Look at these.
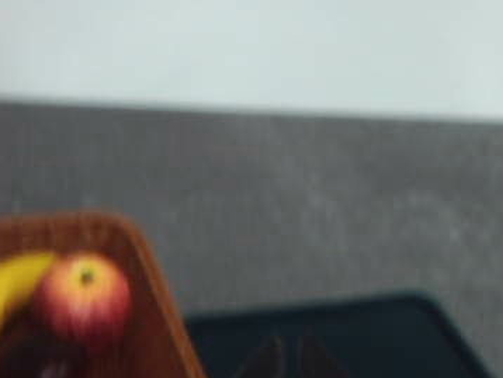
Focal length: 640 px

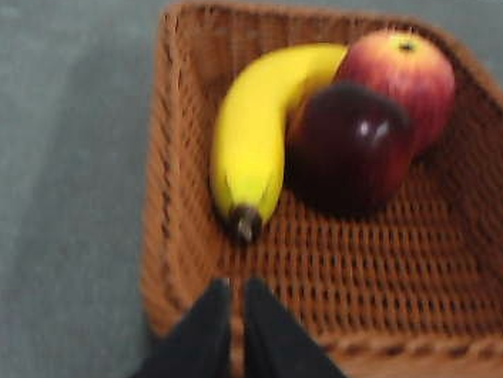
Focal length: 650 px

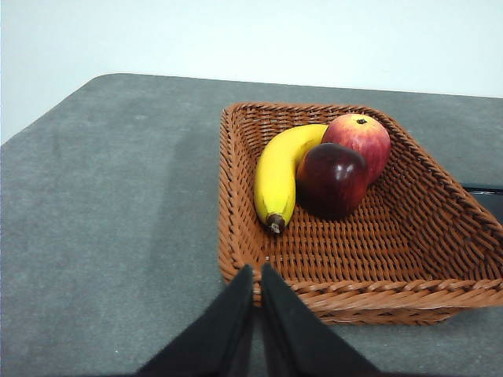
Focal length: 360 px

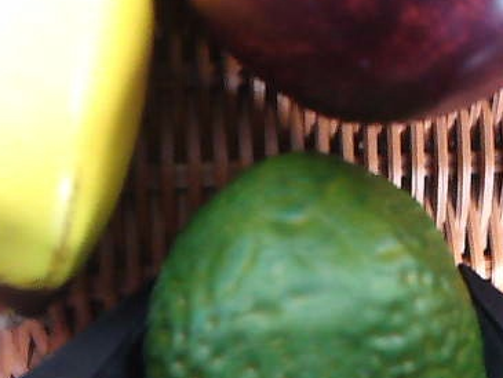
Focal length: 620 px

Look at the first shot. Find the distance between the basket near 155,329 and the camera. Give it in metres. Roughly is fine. 0.46 m
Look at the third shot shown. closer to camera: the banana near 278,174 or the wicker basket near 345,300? The wicker basket
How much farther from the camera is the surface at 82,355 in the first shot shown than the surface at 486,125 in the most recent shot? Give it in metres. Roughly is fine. 0.28 m
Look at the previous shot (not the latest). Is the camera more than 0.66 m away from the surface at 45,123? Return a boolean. False
